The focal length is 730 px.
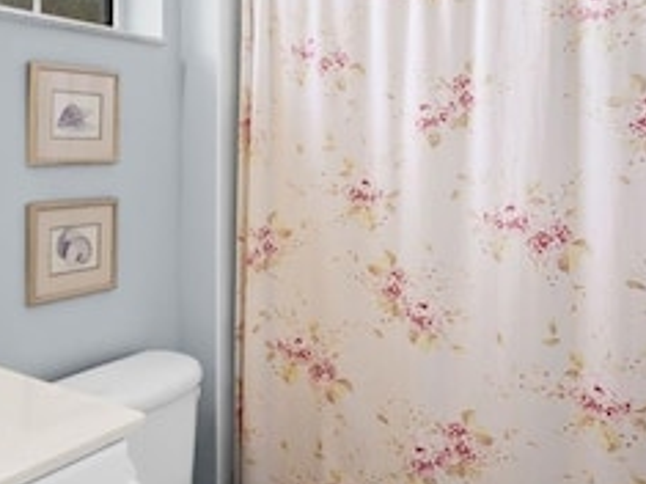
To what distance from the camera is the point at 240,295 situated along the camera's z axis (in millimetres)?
1916

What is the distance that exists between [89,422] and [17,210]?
0.64 metres

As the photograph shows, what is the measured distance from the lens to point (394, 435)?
1795 millimetres

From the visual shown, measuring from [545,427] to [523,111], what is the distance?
637 millimetres

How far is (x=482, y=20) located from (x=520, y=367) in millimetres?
717

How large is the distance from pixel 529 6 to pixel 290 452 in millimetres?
1176

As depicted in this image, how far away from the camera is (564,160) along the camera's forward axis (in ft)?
5.26

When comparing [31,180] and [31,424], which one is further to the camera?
[31,180]

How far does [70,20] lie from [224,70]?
42cm

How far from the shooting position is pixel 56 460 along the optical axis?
32.8 inches

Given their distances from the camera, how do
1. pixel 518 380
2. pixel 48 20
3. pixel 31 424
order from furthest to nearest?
1. pixel 518 380
2. pixel 48 20
3. pixel 31 424

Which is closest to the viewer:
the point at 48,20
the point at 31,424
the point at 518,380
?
the point at 31,424

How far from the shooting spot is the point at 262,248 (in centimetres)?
188

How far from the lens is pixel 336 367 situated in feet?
6.05

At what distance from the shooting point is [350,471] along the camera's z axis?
1853 millimetres

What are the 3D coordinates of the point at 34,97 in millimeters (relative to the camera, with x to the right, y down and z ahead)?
(-594, -295, 1377)

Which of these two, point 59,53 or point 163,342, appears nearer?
point 59,53

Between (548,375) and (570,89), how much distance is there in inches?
22.6

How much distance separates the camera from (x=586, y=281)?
1.60 metres

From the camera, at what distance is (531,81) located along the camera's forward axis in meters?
1.59

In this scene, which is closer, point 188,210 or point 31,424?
point 31,424

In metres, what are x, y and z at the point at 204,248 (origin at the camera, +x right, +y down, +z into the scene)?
(-0.32, 0.01, 1.87)

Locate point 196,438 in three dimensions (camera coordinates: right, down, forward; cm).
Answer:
(-35, 50, 192)
